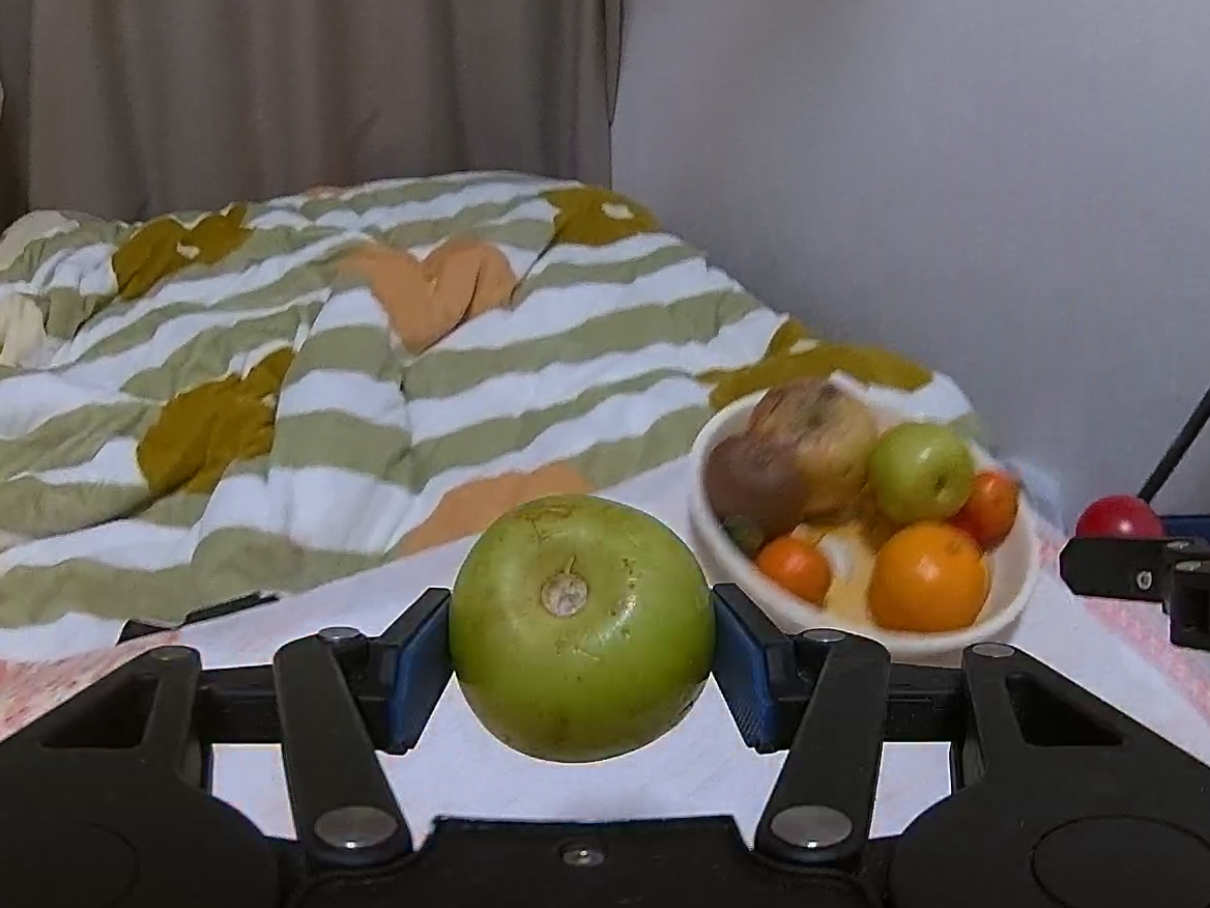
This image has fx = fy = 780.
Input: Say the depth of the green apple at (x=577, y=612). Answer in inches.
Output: 5.0
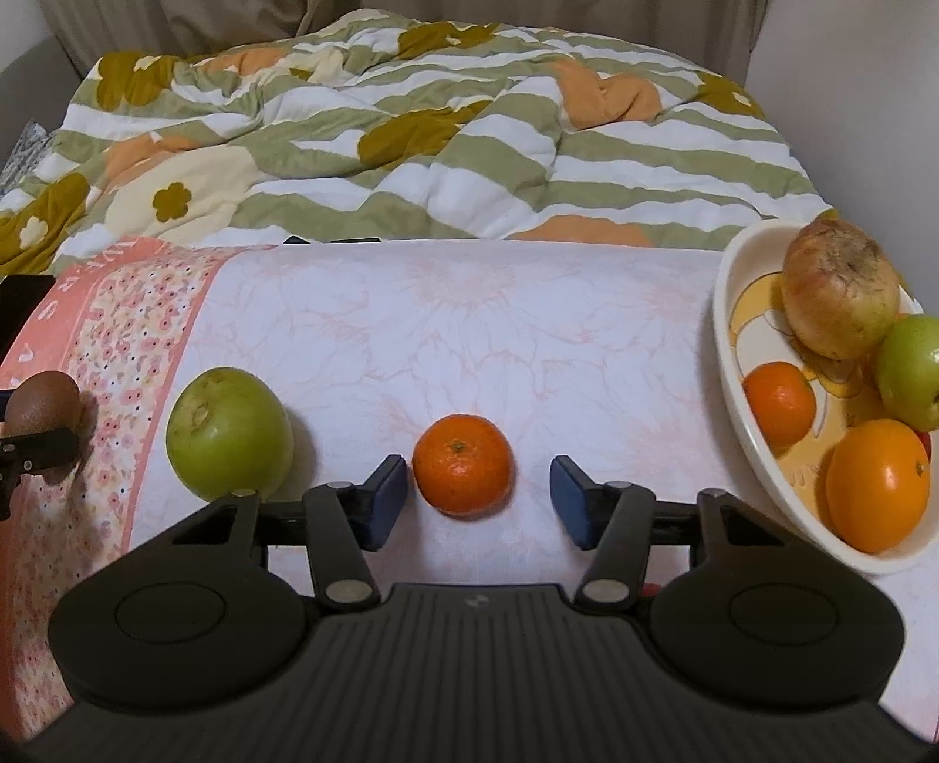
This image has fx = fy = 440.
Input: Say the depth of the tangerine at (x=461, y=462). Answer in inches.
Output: 5.5
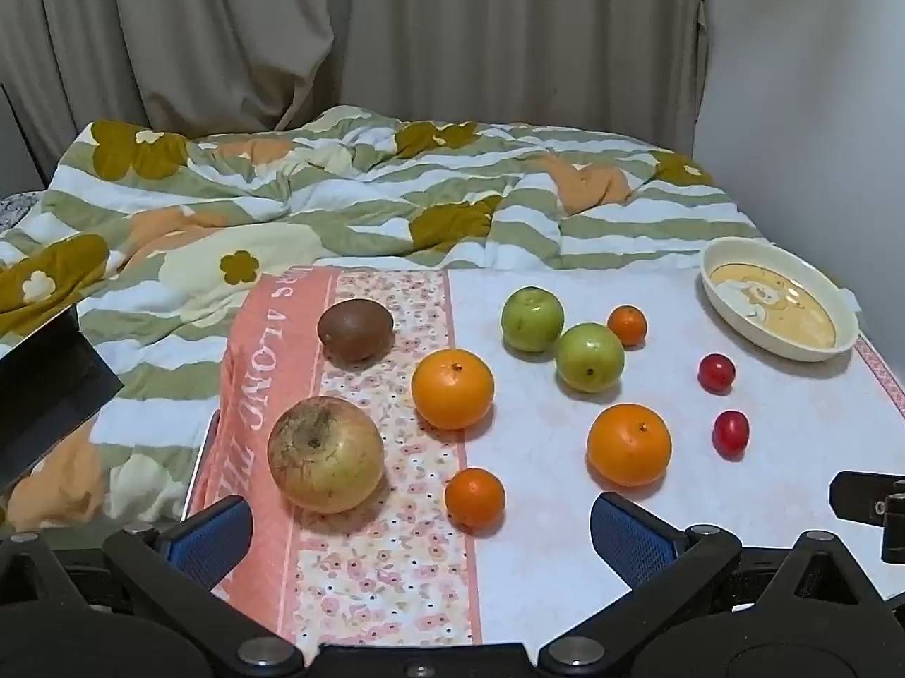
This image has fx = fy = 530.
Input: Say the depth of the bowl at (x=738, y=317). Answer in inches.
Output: 16.5
